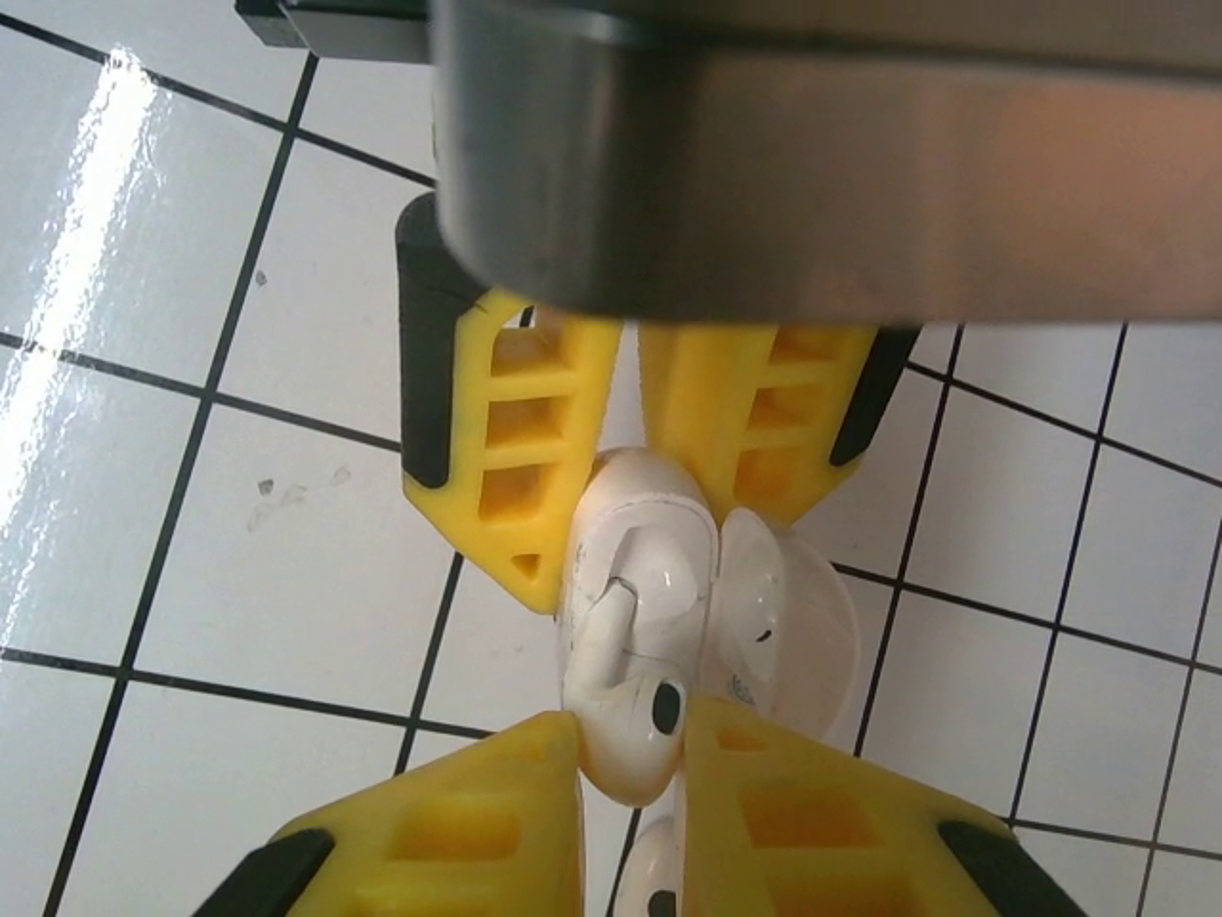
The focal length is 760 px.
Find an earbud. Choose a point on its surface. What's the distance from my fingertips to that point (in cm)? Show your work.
Where the fingertips would meet: pixel (627, 744), depth ≈ 9.3 cm
Earbud: pixel (631, 717), depth ≈ 8.5 cm
Forward = object depth − fingertip depth = 8.5 − 9.3 = -0.8 cm
Right of the fingertips ≈ 0.0 cm
Down from the fingertips ≈ -0.6 cm
Total distance = √(forward² + right² + down²) = √((-0.8)² + 0.0² + (-0.6)²) = 1.0 cm
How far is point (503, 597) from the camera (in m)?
0.296
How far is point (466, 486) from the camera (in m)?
0.101
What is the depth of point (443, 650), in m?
0.289
